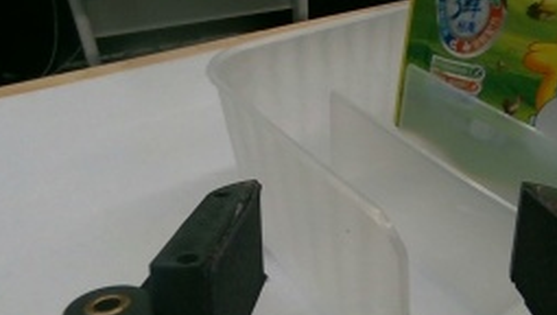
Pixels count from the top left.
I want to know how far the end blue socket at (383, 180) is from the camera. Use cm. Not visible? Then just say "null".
null
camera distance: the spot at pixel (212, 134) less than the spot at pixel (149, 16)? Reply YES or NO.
YES.
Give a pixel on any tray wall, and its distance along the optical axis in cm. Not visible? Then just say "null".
(317, 200), 16.0 cm
